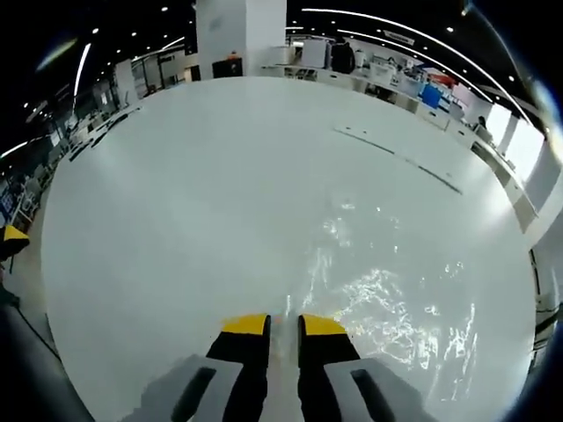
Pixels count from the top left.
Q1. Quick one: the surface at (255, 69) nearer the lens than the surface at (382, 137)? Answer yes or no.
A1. no

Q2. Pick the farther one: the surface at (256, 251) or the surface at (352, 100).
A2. surface at (352, 100)

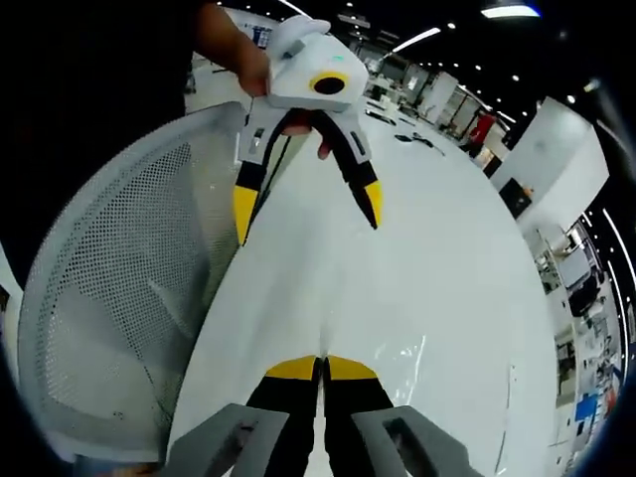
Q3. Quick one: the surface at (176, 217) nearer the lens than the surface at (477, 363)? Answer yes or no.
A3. yes

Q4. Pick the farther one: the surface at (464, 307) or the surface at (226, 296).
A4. surface at (464, 307)

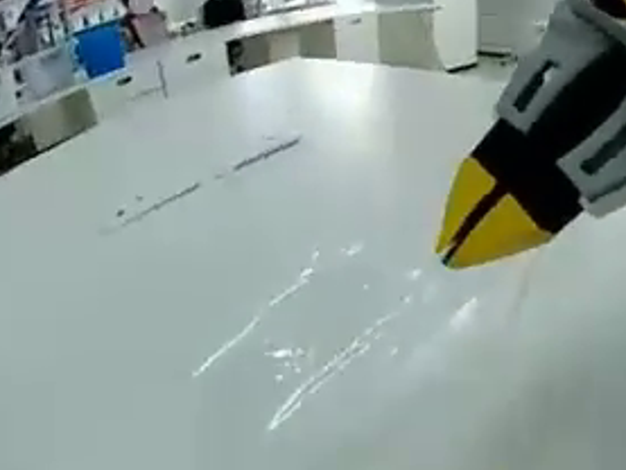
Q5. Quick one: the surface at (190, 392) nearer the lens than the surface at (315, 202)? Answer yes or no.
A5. yes

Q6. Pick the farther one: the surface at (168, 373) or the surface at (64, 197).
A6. surface at (64, 197)

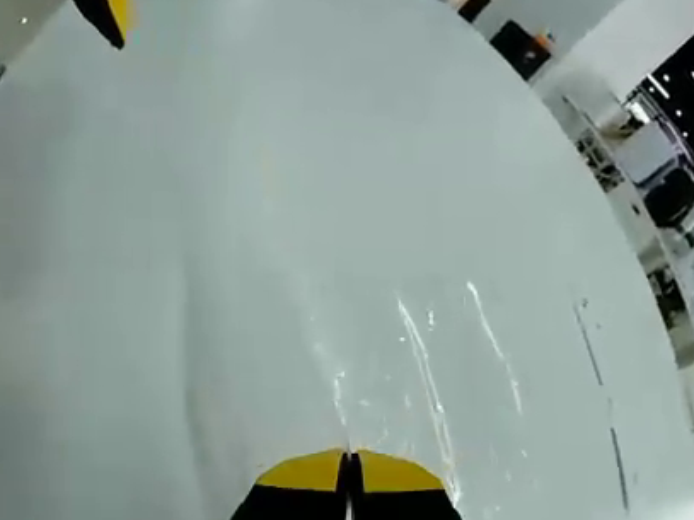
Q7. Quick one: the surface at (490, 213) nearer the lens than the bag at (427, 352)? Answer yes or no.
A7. no

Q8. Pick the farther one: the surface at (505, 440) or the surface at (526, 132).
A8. surface at (526, 132)

